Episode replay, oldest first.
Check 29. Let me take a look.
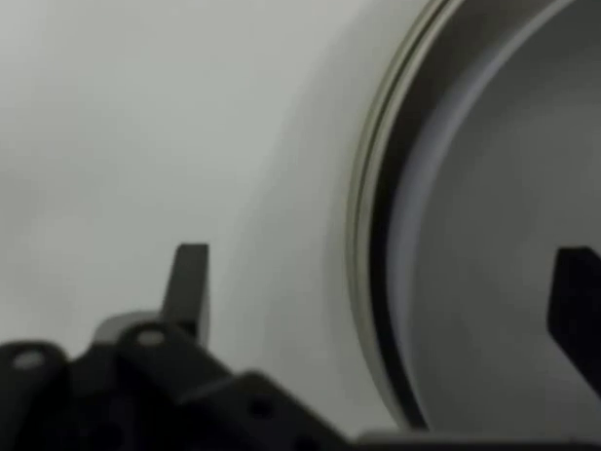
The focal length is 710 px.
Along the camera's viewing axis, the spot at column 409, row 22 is 24.2 centimeters out.
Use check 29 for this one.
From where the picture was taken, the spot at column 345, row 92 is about 24.3 centimeters away.
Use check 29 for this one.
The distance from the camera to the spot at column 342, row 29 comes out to 23.8 centimeters.
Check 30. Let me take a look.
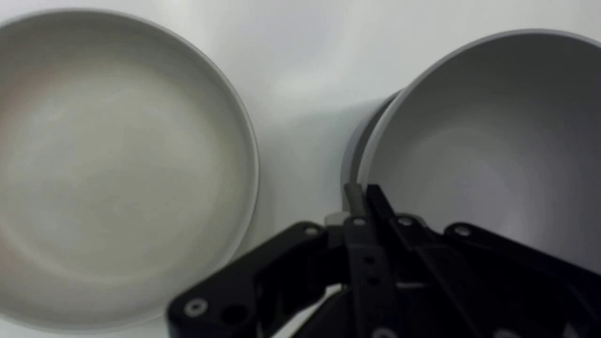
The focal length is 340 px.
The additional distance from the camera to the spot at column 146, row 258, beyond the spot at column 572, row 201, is 3.8 centimeters.
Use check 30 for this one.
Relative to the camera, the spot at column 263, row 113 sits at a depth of 31.2 centimeters.
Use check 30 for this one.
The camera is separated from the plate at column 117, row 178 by 27.9 centimeters.
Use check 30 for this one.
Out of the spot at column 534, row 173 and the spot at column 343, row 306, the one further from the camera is the spot at column 534, row 173.
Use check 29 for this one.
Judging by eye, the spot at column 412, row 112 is 20.8 centimeters from the camera.
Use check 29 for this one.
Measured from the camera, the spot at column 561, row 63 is 24.7 centimeters away.
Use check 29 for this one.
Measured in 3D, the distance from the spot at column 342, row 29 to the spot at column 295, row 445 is 17.7 centimeters.
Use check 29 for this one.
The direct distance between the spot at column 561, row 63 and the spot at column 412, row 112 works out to 7.2 centimeters.
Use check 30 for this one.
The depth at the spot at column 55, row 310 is 24.4 centimeters.
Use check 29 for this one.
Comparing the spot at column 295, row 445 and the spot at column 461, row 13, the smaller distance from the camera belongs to the spot at column 295, row 445.
